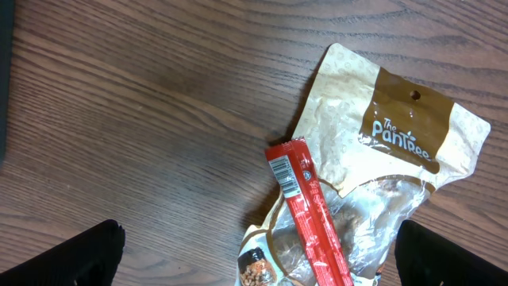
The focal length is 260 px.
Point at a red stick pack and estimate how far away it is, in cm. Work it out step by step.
Pixel: (288, 156)
Edges: (295, 223), (327, 210)
Apparent span = sqrt((327 - 295)^2 + (223 - 210)^2) = 35 px
Physical span: about 2.7 cm
Distance = focal length * physical span / apparent span = 260 * 2.7 / 35 = 20.1 cm
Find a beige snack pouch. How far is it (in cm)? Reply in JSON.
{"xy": [395, 139], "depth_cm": 19.2}
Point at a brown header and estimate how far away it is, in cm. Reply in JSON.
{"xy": [406, 116], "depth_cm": 19.4}
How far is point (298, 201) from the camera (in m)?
0.202
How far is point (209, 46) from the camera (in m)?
0.196
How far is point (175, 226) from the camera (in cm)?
24.2
